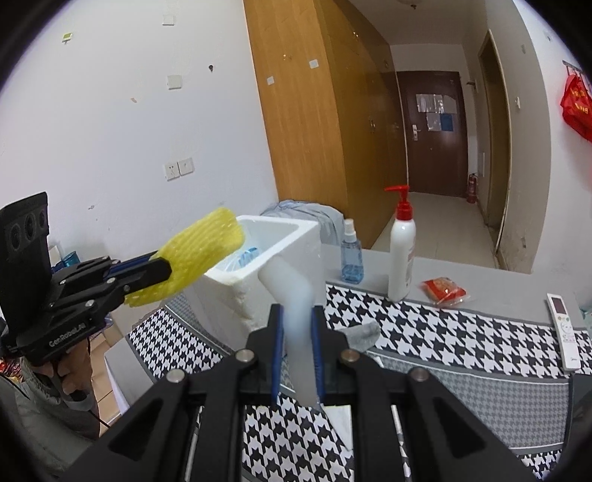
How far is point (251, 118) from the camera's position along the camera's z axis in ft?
4.739

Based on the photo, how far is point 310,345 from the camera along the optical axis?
0.375 ft

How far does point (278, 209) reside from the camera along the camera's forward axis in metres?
1.682

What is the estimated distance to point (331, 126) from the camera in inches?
51.06

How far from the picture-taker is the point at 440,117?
261.4cm

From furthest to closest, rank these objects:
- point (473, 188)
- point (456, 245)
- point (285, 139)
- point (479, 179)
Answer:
1. point (473, 188)
2. point (479, 179)
3. point (456, 245)
4. point (285, 139)

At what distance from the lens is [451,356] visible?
24.2 centimetres

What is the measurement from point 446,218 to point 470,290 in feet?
8.342

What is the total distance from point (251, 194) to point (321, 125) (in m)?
0.671

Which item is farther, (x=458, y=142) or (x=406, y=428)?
(x=458, y=142)

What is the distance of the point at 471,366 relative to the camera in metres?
0.213

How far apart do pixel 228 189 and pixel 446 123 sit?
10.868 feet

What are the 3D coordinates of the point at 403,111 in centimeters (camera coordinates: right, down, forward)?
(168.9, -205.6, 291.9)

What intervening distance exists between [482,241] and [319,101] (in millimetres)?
2015

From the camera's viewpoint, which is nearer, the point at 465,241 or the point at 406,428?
the point at 406,428

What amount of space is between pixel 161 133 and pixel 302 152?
3.044 ft

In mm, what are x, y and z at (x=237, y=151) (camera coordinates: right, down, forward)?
(-384, -595, 1414)

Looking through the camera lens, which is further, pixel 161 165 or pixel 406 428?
pixel 161 165

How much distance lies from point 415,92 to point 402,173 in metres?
1.391

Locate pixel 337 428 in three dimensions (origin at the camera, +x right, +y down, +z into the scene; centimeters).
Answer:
(4.8, 21.3, 19.5)

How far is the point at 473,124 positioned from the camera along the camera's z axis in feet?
7.602

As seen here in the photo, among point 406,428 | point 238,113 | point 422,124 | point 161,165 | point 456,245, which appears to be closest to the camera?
point 406,428

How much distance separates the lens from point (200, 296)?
0.964ft
